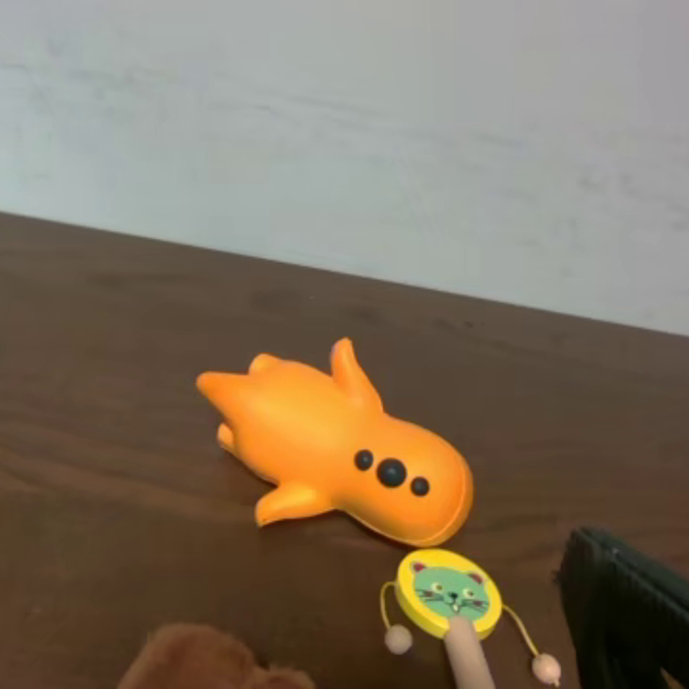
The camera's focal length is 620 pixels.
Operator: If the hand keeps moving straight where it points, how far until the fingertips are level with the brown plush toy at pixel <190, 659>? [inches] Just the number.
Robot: 2.4
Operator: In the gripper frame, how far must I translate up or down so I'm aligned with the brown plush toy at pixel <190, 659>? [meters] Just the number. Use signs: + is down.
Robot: 0.096
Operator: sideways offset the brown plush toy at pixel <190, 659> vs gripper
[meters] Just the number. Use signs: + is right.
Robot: -0.023
